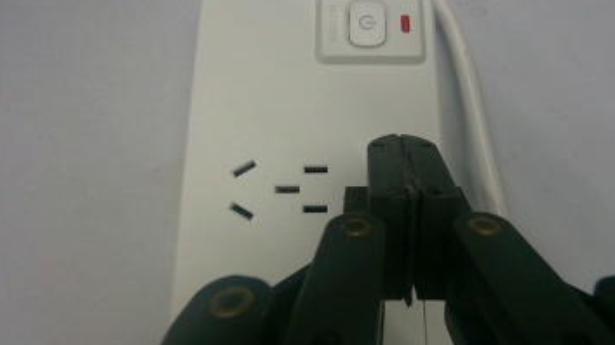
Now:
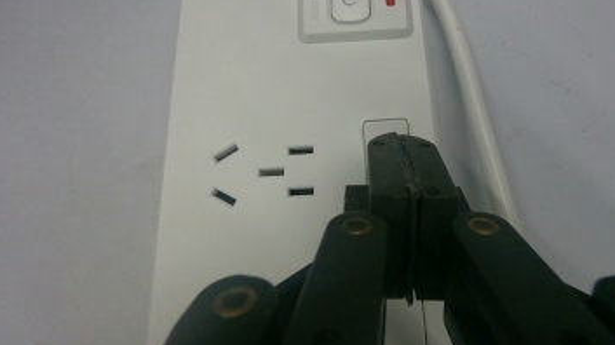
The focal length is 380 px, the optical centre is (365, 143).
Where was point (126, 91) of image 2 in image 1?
[138, 94]
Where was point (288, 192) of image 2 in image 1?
[303, 209]
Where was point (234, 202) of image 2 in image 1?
[251, 217]
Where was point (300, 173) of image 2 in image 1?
[314, 191]
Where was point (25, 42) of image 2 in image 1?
[34, 38]
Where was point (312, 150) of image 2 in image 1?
[326, 170]
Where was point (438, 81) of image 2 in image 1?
[443, 101]
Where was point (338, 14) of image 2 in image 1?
[355, 38]
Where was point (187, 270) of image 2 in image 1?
[206, 279]
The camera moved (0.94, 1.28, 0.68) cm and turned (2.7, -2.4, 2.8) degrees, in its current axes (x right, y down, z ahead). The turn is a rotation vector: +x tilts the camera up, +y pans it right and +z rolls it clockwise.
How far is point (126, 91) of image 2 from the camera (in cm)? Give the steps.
Same point in image 1: (138, 94)
Lens distortion: small
With the camera's turn undone = (138, 94) rotated by (-2.7, 2.4, -2.8) degrees = (158, 123)
Parallax in x = 158 − 126 = 32 px
Pixels from centre = 158 − 365 = -207 px
Depth = (focal length × move right − pixels from centre × move ahead) / parallax = (380 × 0.94 − (-207) × 0.68) / 32 = (357.2 − (-140.76)) / 32 = 497.96 / 32 = 15.6 cm
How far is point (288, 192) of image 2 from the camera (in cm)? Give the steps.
Same point in image 1: (303, 209)
Lens distortion: small
With the camera's turn undone = (303, 209) rotated by (-2.7, 2.4, -2.8) degrees = (322, 230)
Parallax in y = 230 − 192 = 38 px
Pixels from centre = 230 − 143 = 87 px
Depth = (focal length × move down − pixels from centre × move ahead) / parallax = (380 × 1.28 − 87 × 0.68) / 38 = (486.4 − 59.16) / 38 = 427.24 / 38 = 11.2 cm
